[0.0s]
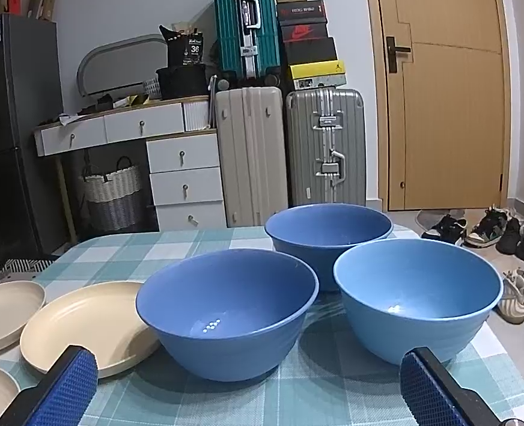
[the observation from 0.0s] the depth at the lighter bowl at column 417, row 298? Roughly 36.9 centimeters
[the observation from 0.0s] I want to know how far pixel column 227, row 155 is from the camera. Roughly 160.1 centimeters
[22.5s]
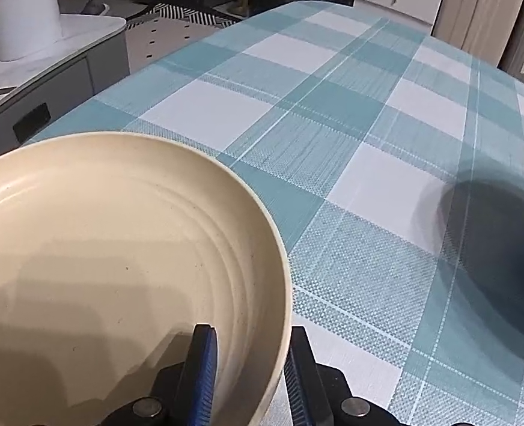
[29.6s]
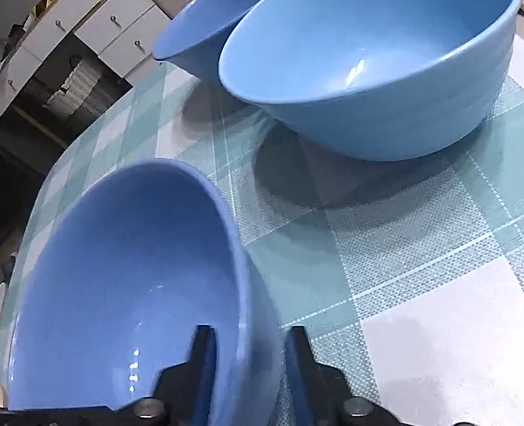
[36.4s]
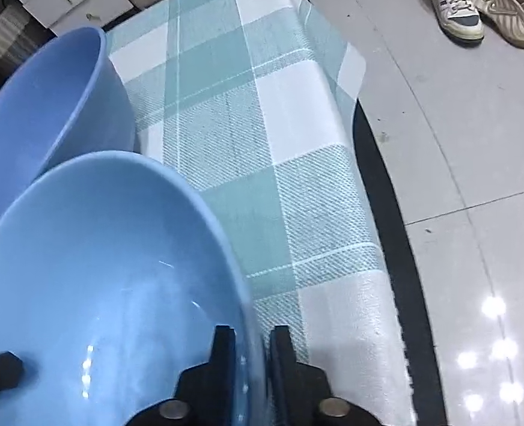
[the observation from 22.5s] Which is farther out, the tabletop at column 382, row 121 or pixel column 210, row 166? The tabletop at column 382, row 121
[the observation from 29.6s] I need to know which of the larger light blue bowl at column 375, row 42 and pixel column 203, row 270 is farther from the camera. The larger light blue bowl at column 375, row 42
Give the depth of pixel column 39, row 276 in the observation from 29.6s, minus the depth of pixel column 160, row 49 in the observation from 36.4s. -12.4 centimeters
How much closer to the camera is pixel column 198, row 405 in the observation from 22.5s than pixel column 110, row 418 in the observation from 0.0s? 19.0 centimeters
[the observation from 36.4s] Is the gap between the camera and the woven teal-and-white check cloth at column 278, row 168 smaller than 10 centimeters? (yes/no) No
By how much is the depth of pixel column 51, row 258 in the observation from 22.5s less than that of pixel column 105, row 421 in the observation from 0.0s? 11.4 centimeters
